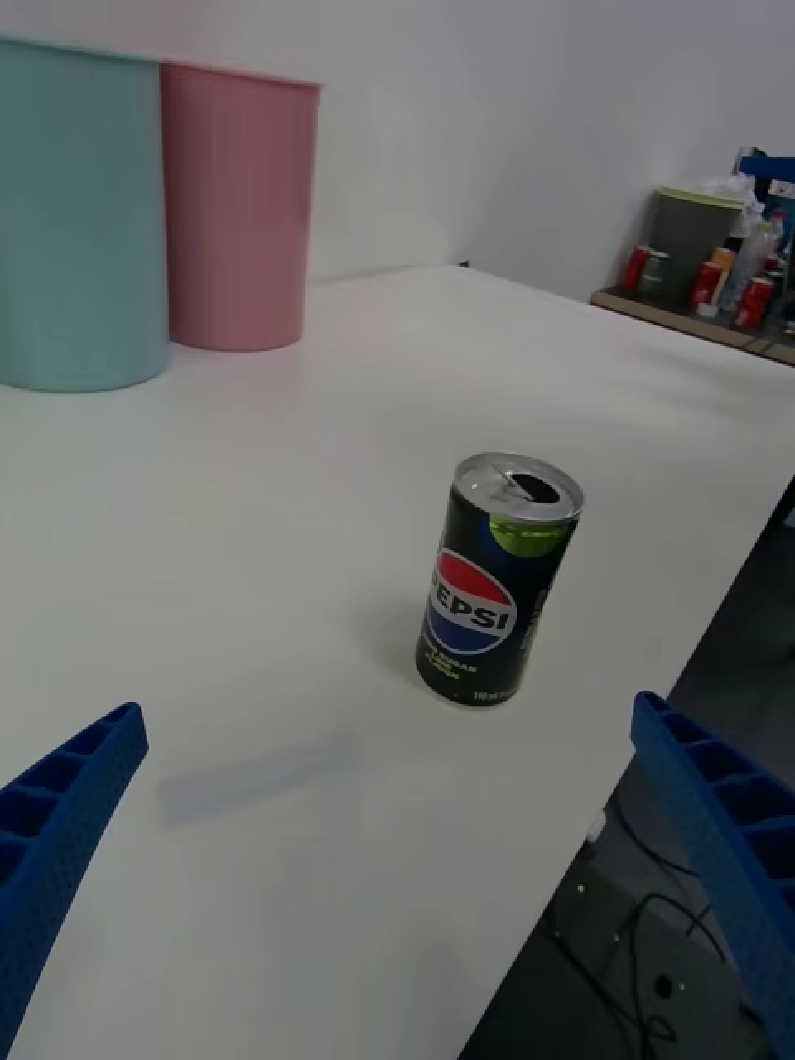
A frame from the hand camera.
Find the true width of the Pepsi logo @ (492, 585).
Approximately 0.038 meters.
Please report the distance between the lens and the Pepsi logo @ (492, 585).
Approximately 0.254 meters.
